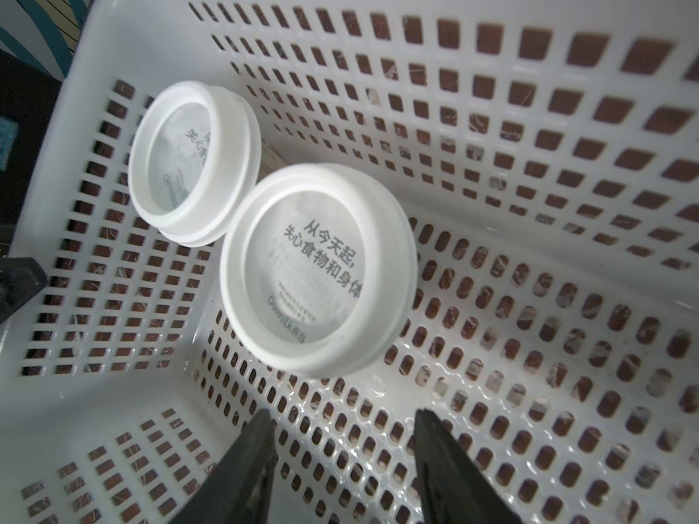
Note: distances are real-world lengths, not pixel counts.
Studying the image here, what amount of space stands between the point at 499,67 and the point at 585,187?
0.05m

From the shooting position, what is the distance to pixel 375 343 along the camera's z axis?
92 mm

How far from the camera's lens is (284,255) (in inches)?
4.16

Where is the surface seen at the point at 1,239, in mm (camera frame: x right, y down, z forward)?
(-205, -13, 166)

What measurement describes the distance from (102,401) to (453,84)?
254mm

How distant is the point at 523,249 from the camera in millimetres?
141

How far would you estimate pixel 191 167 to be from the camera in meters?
0.14

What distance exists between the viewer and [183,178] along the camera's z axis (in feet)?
0.45

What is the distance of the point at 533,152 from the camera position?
0.326 ft

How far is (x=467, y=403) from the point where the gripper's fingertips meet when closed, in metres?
0.08

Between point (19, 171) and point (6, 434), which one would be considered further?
point (19, 171)

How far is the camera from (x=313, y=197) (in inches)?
4.08

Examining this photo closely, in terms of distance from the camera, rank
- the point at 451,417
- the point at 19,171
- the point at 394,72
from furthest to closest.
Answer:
the point at 19,171, the point at 451,417, the point at 394,72

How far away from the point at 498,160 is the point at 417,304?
0.255 feet

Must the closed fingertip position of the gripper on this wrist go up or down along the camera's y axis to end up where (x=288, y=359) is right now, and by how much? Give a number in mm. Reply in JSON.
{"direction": "up", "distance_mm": 20}

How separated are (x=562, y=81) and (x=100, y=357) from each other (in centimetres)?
25.7

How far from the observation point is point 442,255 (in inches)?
6.09

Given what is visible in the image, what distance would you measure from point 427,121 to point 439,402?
122 millimetres

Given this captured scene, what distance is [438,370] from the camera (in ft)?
0.49

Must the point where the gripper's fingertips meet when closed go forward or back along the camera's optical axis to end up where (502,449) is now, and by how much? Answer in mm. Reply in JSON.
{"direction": "forward", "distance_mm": 41}

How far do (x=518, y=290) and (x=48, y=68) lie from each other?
2.117 ft

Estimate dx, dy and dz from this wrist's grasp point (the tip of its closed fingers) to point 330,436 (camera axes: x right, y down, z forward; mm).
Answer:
(-9, 45, 75)

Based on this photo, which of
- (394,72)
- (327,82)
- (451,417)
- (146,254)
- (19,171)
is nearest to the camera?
(394,72)

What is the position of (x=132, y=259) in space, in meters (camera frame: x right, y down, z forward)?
(-0.135, -0.001, 0.179)

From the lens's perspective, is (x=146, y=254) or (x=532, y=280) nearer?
(x=532, y=280)

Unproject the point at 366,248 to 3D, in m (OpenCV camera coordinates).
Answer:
(0.005, -0.004, 0.088)

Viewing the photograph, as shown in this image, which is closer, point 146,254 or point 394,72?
point 394,72
